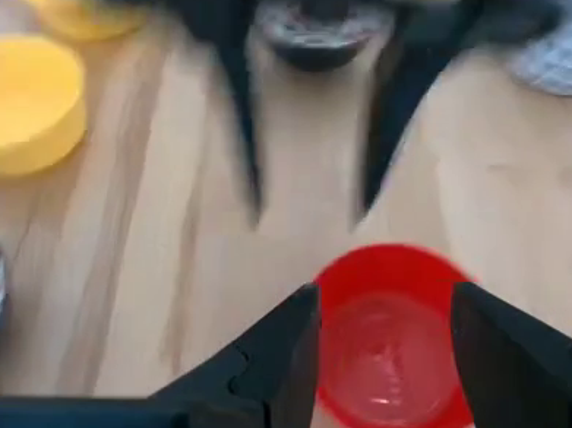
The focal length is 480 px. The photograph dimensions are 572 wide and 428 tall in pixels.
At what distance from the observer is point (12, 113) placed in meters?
0.399

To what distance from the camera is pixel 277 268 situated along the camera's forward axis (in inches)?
13.11

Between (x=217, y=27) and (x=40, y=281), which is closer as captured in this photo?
(x=217, y=27)

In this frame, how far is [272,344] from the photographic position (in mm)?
74

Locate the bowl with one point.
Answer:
(386,341)

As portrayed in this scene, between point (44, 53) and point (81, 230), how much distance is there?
0.495 feet

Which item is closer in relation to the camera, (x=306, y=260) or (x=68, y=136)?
(x=306, y=260)

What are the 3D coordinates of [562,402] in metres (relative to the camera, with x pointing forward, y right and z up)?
(0.058, 0.036, -0.025)

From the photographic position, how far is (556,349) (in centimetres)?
6.7

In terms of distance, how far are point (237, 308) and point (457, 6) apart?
22.4 centimetres

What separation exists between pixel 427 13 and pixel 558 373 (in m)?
0.145

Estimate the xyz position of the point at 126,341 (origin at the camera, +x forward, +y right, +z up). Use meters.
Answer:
(0.307, -0.099, -0.080)

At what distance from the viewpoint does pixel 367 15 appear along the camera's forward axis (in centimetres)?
17.5

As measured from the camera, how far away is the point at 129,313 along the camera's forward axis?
0.317 meters

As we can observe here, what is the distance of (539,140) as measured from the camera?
1.301 ft

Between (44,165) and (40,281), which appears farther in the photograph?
(44,165)

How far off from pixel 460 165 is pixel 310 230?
0.460 ft

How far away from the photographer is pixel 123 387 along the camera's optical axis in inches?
11.46
